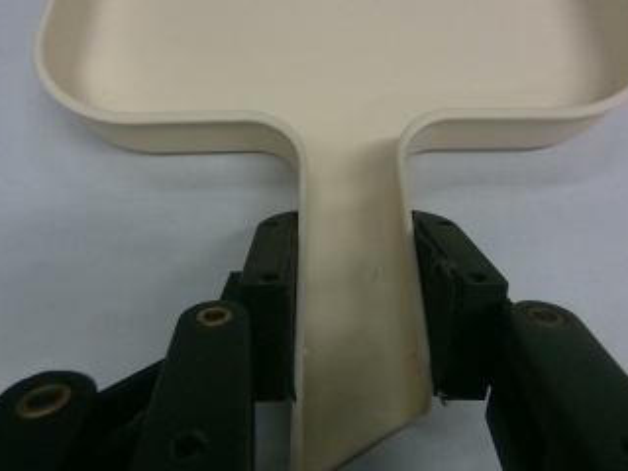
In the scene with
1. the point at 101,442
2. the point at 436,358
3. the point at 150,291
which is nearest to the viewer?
the point at 101,442

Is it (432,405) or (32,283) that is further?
(32,283)

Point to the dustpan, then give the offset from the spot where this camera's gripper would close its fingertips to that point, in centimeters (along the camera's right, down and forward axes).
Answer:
(344, 87), offset (0.0, -5.3, 1.8)

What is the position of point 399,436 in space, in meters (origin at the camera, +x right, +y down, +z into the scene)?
(0.018, 0.042, 0.088)

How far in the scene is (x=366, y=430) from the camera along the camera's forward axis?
0.086 meters

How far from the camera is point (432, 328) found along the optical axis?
82mm

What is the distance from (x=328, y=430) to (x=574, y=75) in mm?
127

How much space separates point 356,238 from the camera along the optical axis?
104 mm

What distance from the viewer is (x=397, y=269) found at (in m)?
0.098

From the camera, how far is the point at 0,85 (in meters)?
0.141

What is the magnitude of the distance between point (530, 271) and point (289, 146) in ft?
0.235

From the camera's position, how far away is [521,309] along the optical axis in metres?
0.070

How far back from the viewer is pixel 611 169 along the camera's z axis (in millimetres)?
124

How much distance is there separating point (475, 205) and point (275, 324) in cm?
7.5

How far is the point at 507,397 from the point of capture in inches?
2.67

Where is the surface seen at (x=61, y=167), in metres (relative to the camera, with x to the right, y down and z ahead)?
(-0.076, -0.020, 0.128)

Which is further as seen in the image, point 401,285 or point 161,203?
point 161,203
